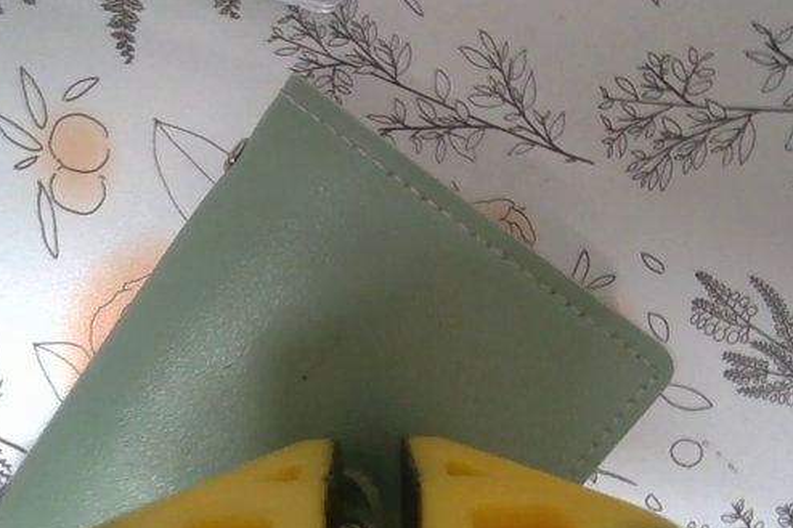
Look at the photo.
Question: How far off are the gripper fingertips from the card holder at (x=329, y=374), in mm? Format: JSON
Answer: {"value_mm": 15}

